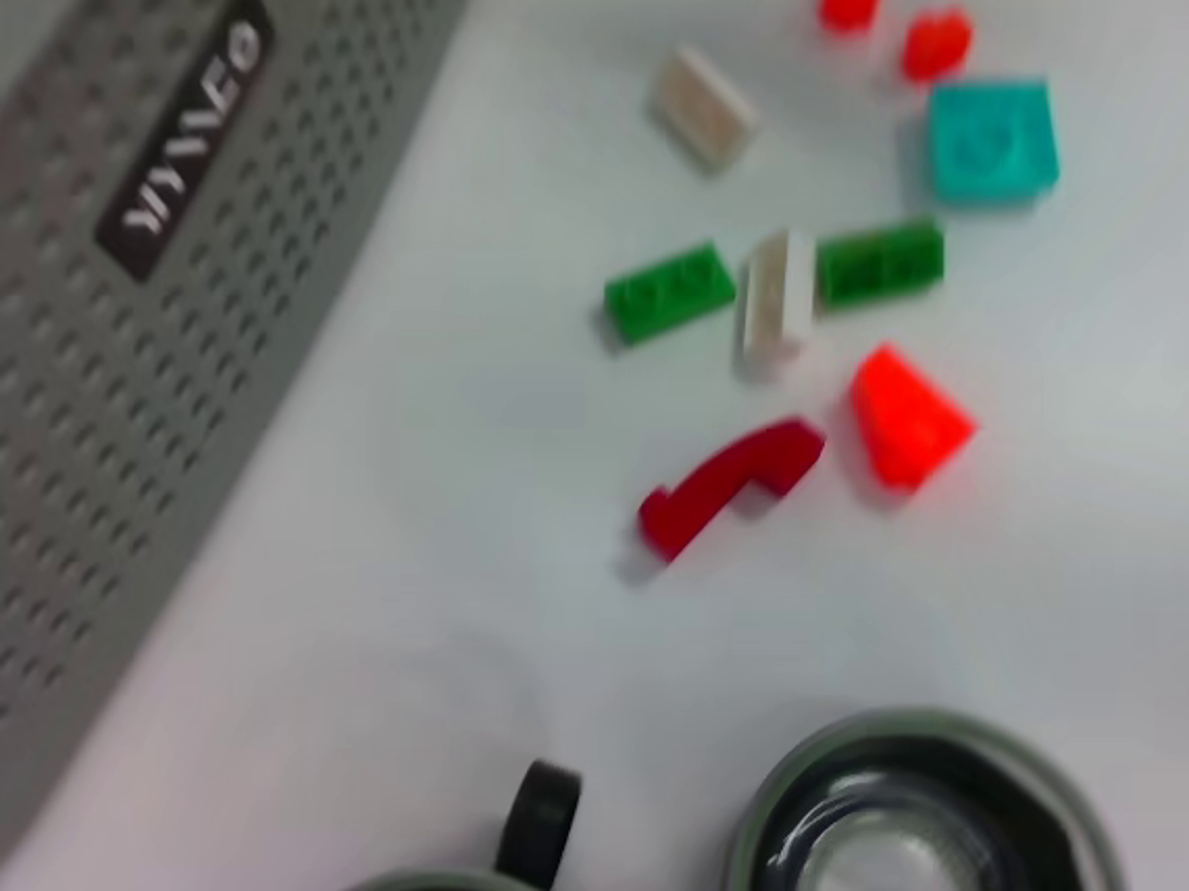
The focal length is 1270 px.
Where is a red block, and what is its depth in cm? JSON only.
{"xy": [913, 427], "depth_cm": 30.8}
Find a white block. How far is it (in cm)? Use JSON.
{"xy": [696, 98], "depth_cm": 35.1}
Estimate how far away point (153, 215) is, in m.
0.230
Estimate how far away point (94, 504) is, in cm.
24.7
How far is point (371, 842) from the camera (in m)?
0.285
